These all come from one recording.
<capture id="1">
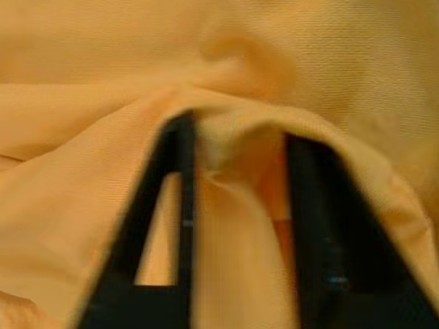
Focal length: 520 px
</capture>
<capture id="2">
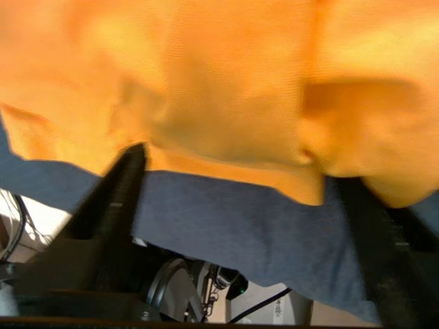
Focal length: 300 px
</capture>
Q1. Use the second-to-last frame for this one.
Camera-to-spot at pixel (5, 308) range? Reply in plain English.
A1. 8.1 in from the camera.

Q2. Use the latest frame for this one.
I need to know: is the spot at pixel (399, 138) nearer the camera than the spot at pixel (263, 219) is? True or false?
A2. True.

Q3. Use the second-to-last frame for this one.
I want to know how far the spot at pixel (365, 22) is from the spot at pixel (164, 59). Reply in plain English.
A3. The distance is about 2.2 in.

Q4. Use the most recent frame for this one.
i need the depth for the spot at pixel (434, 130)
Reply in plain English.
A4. It's 2.8 in away.

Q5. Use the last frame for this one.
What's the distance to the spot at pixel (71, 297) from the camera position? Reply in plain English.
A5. Approximately 2.4 in.

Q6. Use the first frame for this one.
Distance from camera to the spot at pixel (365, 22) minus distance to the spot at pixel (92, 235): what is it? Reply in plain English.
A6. Close to -1.7 in.

